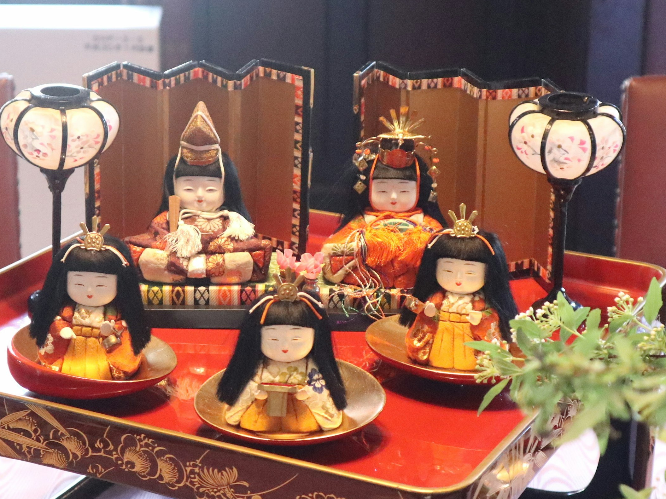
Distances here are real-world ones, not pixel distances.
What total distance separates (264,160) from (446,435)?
44 centimetres

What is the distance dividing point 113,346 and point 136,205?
0.35 metres

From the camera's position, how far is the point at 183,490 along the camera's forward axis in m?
0.78

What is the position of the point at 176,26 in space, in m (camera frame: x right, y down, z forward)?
(-0.35, -0.50, 2.57)

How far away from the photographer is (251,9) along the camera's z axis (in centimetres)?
270

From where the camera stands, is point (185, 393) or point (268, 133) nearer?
point (185, 393)

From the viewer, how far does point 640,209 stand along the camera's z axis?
5.14 ft

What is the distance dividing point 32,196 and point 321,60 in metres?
0.75

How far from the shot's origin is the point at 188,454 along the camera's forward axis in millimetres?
771

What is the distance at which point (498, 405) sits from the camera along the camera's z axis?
90cm

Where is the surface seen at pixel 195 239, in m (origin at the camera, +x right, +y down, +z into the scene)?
(-0.13, -0.01, 1.12)

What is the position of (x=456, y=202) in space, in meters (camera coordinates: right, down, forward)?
(0.13, -0.05, 1.22)

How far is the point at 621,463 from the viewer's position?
110 centimetres

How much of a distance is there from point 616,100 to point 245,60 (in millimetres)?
878

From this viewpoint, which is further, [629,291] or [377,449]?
[629,291]

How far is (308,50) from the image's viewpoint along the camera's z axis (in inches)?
108

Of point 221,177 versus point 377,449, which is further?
point 221,177

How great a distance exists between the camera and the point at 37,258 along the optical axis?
3.79 feet

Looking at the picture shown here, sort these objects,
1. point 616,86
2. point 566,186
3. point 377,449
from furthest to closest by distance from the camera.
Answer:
point 616,86, point 566,186, point 377,449

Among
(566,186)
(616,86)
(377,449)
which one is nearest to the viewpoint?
(377,449)

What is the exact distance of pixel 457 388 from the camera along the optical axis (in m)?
0.94

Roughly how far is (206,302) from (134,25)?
1459 mm

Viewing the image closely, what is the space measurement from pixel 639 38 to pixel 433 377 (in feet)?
5.40
